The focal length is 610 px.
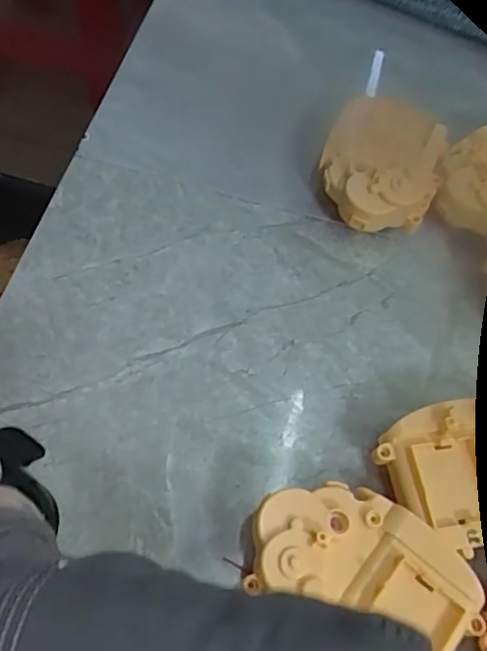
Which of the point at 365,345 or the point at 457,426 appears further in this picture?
the point at 365,345

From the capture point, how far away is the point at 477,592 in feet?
0.896

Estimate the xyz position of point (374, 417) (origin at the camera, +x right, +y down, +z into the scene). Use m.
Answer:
(0.072, 0.050, 0.338)

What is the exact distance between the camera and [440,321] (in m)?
0.373

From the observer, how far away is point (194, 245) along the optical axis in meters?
0.383

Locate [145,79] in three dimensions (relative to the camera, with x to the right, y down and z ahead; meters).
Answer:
(-0.072, -0.182, 0.451)

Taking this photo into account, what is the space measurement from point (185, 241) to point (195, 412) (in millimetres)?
114

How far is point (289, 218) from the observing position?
1.306 ft

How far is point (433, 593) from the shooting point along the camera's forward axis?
26.9 cm

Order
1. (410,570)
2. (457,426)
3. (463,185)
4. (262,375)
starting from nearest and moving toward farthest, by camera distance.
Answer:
(410,570)
(457,426)
(262,375)
(463,185)

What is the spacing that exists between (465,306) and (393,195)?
0.081m

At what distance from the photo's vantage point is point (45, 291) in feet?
1.148

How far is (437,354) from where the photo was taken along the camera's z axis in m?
0.363

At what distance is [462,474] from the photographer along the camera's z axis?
297 millimetres

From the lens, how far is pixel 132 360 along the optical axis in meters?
0.336

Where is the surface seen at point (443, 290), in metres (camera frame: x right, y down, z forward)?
(0.125, -0.022, 0.385)

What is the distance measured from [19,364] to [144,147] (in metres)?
0.175

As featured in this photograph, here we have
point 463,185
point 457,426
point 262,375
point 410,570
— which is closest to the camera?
point 410,570

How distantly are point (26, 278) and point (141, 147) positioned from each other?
0.124 metres

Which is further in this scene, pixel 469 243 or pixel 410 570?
pixel 469 243

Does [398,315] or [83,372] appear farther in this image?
[398,315]

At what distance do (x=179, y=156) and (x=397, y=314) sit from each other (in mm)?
180

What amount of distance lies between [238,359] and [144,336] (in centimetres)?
5.5
